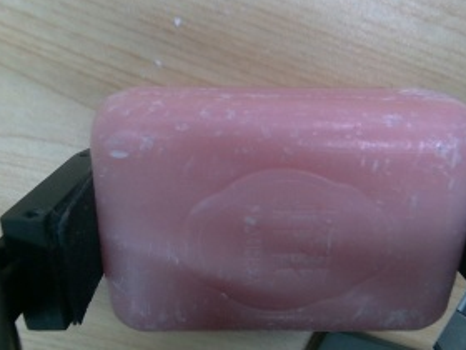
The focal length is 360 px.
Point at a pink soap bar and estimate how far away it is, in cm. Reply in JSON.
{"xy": [285, 195], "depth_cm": 6.6}
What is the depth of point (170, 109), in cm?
6.4
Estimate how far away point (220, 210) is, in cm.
6.7
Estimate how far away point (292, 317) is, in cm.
7.5
